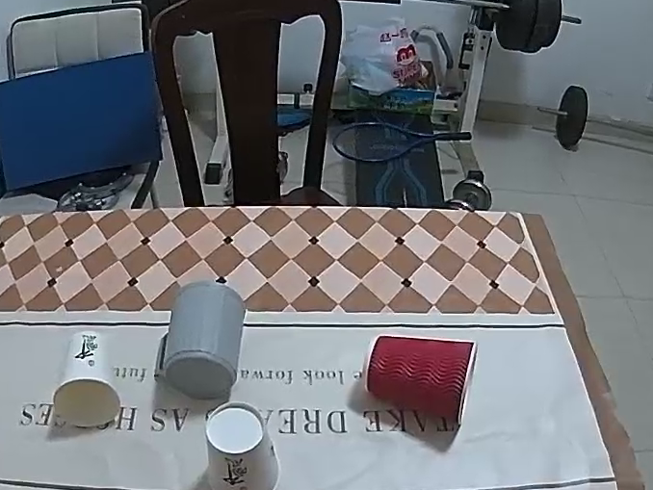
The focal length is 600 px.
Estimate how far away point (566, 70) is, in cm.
249.8
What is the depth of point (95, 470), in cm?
55.3
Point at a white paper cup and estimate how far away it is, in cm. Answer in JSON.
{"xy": [87, 374], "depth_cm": 55.6}
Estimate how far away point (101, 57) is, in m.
1.350
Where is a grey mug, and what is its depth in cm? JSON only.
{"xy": [202, 338], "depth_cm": 59.2}
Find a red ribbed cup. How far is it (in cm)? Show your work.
Pixel: (424, 374)
Endpoints: (370, 359), (468, 383)
Size in pixels = sqrt((468 - 370)**2 + (383 - 359)**2) = 101 px
True size ~ 10.4 cm
Depth = focal length * true size / size in pixels = 600 * 10.4 / 101 = 61.8 cm
